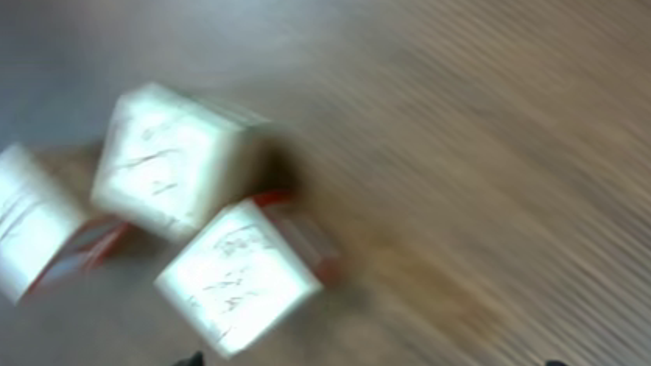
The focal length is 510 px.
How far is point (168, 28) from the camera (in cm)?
15.3
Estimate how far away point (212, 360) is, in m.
0.167
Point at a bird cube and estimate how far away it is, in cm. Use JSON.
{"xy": [28, 231], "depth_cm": 13.6}
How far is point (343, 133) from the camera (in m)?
0.148
